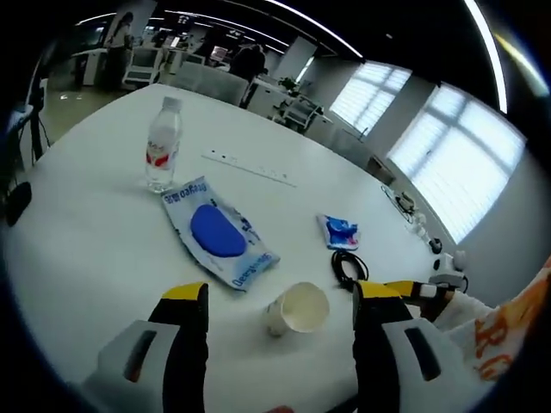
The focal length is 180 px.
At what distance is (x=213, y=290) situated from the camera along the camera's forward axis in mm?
224

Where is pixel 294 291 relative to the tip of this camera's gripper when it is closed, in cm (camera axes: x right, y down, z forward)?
(1.9, 5.9, 8.8)

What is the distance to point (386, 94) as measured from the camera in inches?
102.57

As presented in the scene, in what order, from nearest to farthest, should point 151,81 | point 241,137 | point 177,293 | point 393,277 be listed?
point 177,293 < point 393,277 < point 241,137 < point 151,81

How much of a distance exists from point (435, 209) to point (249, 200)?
2.365m

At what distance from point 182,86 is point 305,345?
1.217 metres

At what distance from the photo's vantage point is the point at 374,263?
1.573 feet

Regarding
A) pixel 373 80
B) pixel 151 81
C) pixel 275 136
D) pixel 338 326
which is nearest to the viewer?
pixel 338 326

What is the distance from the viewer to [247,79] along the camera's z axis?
2180 millimetres

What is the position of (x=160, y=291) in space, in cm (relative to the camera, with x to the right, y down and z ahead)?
(-15.7, 11.3, 17.9)

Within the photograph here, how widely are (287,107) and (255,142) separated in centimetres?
274.5

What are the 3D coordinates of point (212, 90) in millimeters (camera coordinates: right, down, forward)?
(-401, -665, 859)

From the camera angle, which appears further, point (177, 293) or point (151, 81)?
point (151, 81)

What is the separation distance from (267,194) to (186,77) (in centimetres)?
92.4

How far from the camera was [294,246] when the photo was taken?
370 mm

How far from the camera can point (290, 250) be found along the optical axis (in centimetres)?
35.5

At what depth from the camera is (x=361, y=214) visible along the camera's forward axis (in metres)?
0.671

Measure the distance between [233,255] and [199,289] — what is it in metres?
0.187

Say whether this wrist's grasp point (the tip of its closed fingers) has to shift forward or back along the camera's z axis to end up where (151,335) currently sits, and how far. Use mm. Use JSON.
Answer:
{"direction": "back", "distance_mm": 79}

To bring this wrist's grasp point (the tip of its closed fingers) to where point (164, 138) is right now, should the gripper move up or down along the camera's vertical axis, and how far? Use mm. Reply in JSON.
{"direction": "up", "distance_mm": 147}

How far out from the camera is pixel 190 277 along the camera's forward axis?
0.218 meters

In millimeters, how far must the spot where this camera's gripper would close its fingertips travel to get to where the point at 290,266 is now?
214

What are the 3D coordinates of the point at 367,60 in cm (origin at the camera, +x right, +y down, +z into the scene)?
(217.0, -362.0, 311.3)

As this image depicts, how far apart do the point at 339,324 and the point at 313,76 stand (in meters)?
6.779

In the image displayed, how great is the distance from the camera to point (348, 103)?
3.540 m

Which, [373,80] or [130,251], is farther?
[373,80]

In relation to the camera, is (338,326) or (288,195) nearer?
(338,326)
